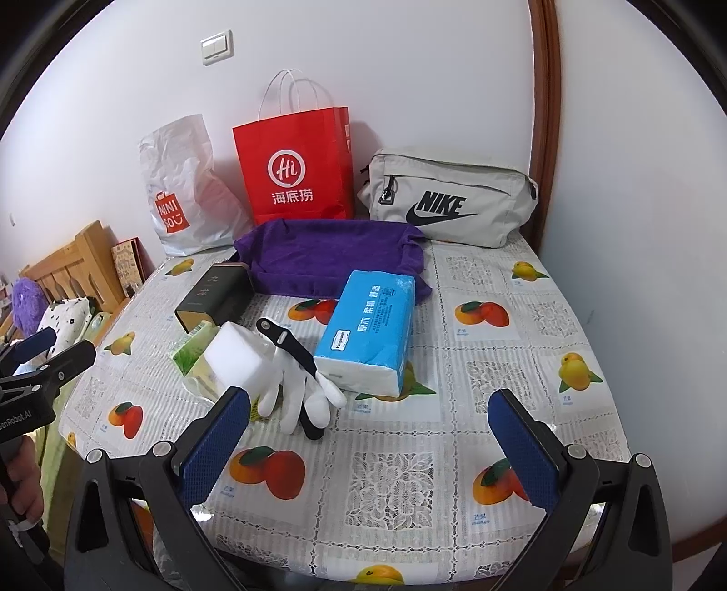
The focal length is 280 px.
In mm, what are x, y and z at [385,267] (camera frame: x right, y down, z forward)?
(27, -72, 482)

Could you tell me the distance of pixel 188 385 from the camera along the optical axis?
0.873 ft

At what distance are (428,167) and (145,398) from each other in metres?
0.639

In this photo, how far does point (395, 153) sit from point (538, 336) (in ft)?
1.430

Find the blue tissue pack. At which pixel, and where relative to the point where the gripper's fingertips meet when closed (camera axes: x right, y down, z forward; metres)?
(368, 331), offset (-0.002, -0.013, 0.167)

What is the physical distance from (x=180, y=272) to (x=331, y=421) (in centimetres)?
51.0

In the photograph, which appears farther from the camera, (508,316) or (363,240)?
(363,240)

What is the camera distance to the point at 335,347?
285 millimetres

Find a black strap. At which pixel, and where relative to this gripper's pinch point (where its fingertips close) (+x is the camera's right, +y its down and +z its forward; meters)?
(304, 358), offset (-0.075, 0.019, 0.180)

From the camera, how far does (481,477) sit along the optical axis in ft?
0.719

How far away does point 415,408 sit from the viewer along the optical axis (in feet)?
0.937

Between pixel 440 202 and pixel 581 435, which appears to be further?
pixel 440 202

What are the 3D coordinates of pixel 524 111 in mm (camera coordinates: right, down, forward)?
(394, -503, 498)

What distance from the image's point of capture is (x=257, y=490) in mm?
218

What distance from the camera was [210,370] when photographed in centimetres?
29.0

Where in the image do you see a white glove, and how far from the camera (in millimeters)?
[301,395], 285 millimeters

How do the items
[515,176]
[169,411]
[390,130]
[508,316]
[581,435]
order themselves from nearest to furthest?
[581,435] < [169,411] < [508,316] < [515,176] < [390,130]

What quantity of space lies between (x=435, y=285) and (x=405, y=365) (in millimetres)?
177

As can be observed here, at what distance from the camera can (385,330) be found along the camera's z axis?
0.296 meters

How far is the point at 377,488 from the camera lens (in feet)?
0.724
